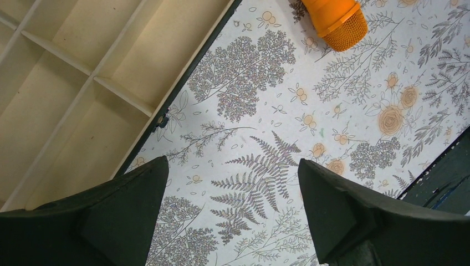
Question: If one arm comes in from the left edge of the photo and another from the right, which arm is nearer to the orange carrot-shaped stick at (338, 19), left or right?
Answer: right

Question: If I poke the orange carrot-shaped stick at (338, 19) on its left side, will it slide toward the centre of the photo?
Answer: no

